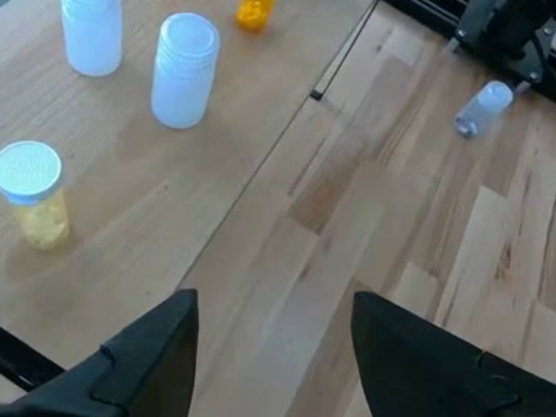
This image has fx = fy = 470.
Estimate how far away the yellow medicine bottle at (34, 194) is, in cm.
19.0
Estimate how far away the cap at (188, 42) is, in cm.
24.6
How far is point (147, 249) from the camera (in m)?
0.251
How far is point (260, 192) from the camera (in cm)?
46.0
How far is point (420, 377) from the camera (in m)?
0.075
